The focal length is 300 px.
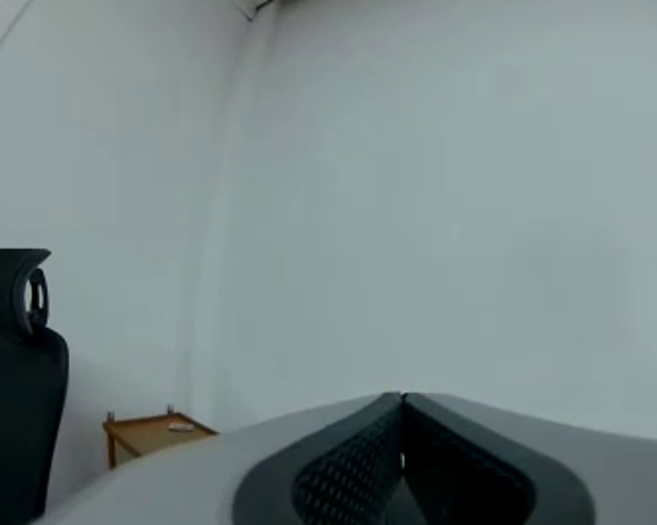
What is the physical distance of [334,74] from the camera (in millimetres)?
1118

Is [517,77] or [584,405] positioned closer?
[584,405]

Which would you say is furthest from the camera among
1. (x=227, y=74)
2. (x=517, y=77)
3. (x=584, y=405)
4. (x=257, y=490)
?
(x=227, y=74)

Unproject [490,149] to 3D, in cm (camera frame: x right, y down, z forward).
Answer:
(44.7, -32.7, 72.7)

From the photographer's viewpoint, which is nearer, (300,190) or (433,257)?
(433,257)

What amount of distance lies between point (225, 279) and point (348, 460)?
1165mm

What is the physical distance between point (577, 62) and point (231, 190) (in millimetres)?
1368

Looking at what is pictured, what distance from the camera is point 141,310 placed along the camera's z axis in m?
1.071

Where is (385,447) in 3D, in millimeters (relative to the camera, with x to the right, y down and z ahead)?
(17, 65, 94)

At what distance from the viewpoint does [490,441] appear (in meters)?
0.065

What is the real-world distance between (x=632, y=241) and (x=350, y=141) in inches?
35.93

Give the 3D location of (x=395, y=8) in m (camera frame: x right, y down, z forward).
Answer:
(0.237, -1.116, 1.043)

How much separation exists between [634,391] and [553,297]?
0.313m

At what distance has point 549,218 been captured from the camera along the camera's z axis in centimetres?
61.2

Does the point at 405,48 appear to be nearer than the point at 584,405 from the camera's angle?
No

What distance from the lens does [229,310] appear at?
1131mm

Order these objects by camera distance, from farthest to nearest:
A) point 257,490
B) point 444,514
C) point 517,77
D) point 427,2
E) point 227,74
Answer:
point 227,74 > point 427,2 > point 517,77 > point 444,514 > point 257,490

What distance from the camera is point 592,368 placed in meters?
0.500

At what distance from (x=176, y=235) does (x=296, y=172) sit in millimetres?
563

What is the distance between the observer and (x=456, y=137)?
78.9cm

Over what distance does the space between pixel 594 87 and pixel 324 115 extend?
939 millimetres

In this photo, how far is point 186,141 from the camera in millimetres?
1255

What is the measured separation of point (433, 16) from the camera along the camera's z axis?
0.929 metres
